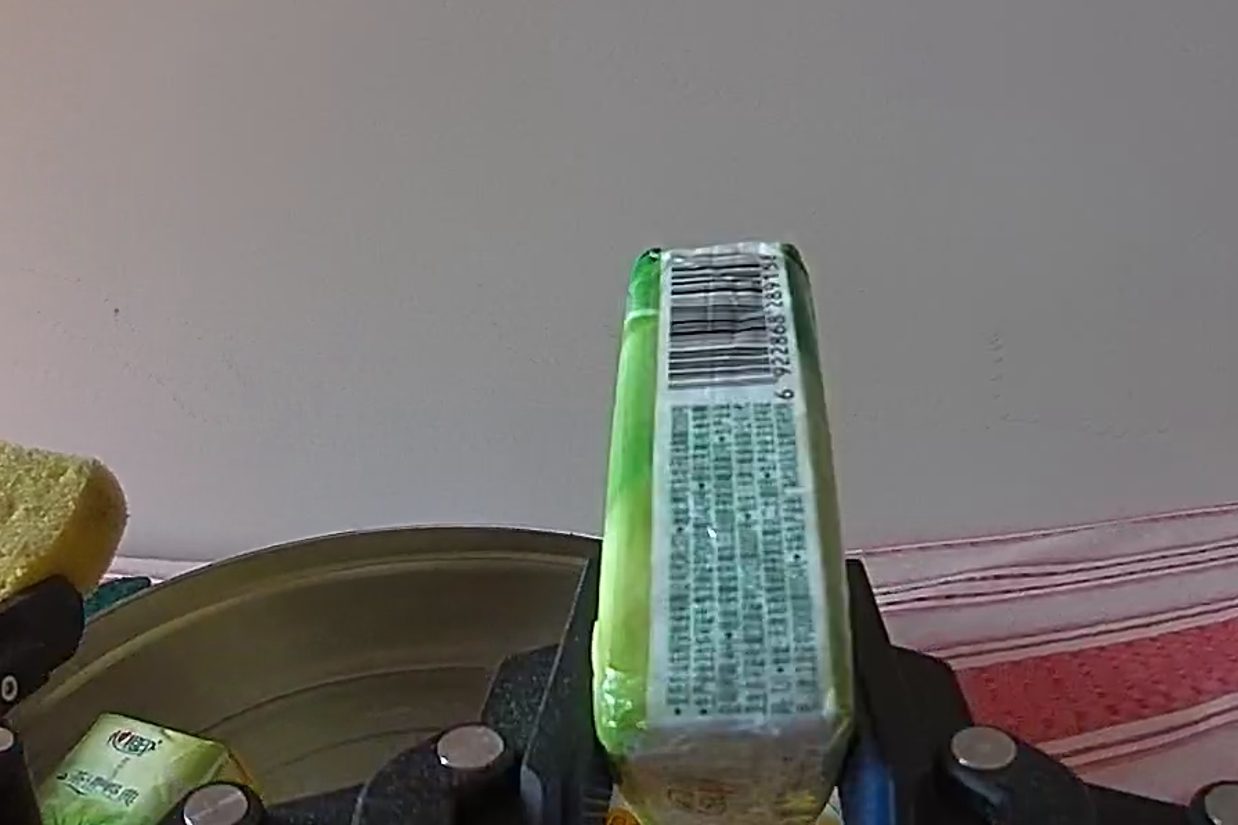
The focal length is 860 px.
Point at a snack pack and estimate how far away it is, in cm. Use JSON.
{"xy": [718, 638], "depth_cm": 8.7}
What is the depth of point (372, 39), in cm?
30.2
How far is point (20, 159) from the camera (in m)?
0.300
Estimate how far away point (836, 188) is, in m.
0.326
